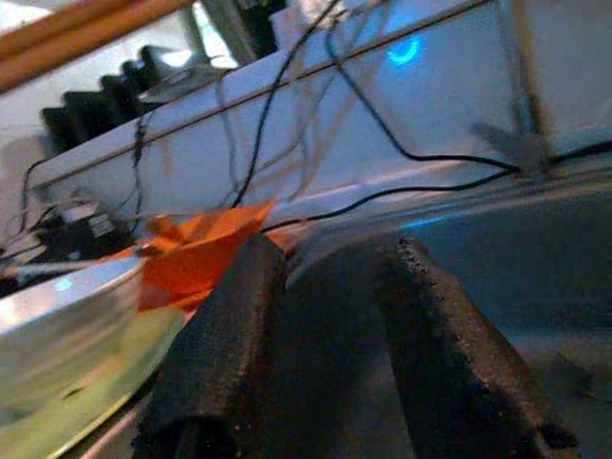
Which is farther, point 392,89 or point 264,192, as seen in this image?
point 264,192

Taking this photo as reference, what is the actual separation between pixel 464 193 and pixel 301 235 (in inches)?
7.99

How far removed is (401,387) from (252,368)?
1.32 inches

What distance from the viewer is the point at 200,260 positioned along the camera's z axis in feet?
1.18

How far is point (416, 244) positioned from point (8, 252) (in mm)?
758

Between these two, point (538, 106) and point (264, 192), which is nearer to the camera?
point (538, 106)

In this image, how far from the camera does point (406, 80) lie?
0.44m

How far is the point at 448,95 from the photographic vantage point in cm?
42.7

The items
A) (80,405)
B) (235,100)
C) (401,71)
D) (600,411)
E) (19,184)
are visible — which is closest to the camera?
(80,405)

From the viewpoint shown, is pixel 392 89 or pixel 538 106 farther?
pixel 392 89

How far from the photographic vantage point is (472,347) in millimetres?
64

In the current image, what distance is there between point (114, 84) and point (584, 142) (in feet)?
2.47

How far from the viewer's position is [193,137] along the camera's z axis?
601mm

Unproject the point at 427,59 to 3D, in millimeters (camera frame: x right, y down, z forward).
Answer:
(136, -185, 426)

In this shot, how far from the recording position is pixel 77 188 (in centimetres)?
77.5

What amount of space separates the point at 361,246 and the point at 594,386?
245mm

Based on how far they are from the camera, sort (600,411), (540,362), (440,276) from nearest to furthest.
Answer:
(440,276)
(600,411)
(540,362)

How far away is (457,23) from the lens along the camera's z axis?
1.335ft

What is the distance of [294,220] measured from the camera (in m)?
0.56

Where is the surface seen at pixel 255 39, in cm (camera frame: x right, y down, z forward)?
(-7.4, -27.6, 56.6)

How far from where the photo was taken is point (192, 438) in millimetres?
55

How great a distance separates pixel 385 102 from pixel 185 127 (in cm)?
32.0

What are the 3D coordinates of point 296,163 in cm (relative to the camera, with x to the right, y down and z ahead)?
(-1.2, -8.4, 52.7)
